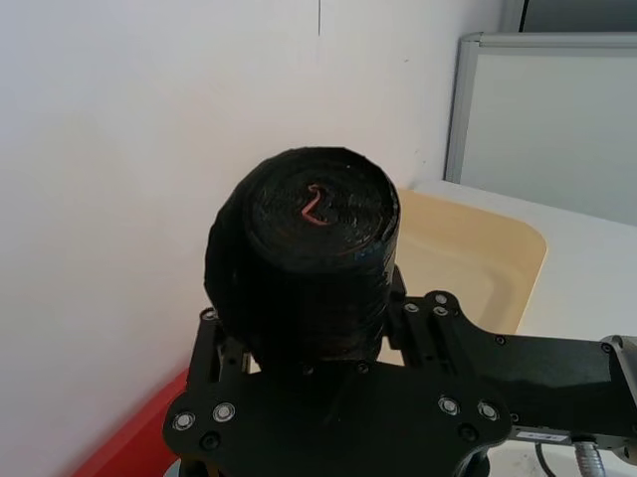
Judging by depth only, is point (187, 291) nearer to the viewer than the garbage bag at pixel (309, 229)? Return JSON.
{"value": false}
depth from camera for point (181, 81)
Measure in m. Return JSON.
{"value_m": 0.304}
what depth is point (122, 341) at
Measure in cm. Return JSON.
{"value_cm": 33.0}
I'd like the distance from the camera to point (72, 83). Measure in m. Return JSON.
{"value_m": 0.242}
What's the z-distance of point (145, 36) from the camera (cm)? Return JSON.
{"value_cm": 26.8}
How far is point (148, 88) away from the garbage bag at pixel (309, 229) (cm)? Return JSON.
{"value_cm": 23.9}
